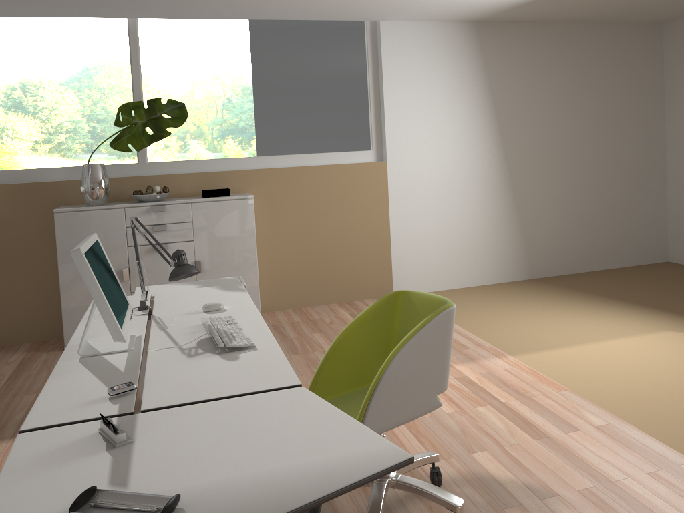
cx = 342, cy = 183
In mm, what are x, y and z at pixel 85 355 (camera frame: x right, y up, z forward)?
(-968, -647, 2221)

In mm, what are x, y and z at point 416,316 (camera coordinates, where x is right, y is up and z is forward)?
(309, -549, 2436)

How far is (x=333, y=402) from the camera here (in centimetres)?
228

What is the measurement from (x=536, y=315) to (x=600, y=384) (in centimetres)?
142

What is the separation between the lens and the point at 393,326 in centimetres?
252

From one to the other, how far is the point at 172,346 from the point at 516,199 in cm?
448

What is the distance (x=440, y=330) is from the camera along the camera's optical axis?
2223 millimetres

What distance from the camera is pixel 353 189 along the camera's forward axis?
5.52m

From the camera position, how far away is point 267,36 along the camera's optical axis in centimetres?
535

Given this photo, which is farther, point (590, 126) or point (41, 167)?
point (590, 126)

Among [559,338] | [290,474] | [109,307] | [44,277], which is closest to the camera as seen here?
[290,474]

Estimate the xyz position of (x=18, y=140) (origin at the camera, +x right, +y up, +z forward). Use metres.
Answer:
(-2.65, 0.35, 4.82)

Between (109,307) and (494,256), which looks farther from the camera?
(494,256)

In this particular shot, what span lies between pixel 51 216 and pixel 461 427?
3.64 metres

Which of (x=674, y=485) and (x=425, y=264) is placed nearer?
(x=674, y=485)

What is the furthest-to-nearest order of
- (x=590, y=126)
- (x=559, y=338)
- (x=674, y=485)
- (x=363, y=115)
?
(x=590, y=126), (x=363, y=115), (x=559, y=338), (x=674, y=485)

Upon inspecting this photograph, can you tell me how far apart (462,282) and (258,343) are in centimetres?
394

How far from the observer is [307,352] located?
420cm

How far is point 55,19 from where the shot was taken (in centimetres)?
486

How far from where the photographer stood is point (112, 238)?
4.59 metres

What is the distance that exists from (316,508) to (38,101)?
402 cm

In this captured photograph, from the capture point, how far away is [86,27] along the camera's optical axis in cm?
493

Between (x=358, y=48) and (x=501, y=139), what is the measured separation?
5.63 ft
